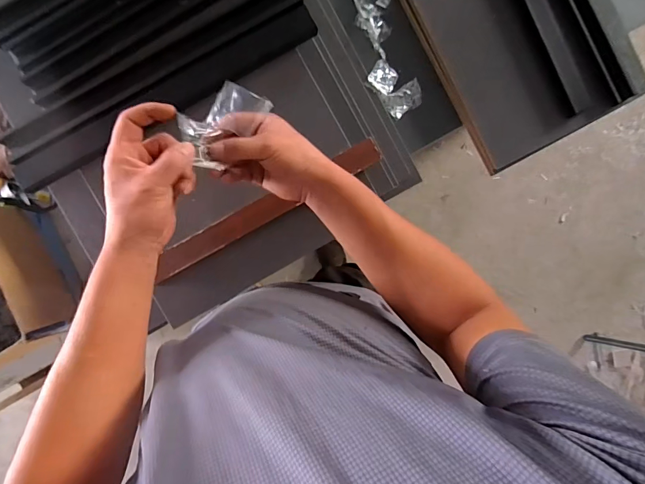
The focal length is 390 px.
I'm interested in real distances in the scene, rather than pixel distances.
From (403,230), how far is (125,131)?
0.299 metres

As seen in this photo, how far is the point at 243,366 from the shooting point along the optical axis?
0.335 metres

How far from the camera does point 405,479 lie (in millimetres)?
214

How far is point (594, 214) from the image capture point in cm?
149.2

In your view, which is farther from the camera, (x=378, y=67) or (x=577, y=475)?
(x=378, y=67)

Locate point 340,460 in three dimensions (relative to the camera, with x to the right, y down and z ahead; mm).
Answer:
(11, 132, 236)

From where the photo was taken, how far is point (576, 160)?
1476 mm

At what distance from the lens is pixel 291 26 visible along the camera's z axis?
53.1cm

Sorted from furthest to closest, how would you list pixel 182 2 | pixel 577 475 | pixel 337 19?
pixel 337 19 > pixel 182 2 > pixel 577 475

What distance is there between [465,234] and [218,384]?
1337 mm

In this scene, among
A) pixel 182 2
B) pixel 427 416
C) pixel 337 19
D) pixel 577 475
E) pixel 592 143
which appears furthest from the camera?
pixel 592 143

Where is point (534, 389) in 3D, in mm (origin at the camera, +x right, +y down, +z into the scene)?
(145, 101, 267)

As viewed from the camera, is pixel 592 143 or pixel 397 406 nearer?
pixel 397 406

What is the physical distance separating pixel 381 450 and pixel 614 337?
1.739m

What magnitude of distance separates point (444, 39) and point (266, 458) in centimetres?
72.2

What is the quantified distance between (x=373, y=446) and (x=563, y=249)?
1572mm

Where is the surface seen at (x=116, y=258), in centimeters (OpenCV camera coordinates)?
(-19.4, 1.5, 36.8)

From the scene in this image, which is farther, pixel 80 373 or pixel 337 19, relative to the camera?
pixel 337 19

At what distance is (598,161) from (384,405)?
62.66 inches

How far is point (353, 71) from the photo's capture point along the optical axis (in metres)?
0.645

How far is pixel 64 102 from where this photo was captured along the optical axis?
533mm

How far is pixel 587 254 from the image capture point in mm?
1500

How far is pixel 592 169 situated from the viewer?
145.5 centimetres
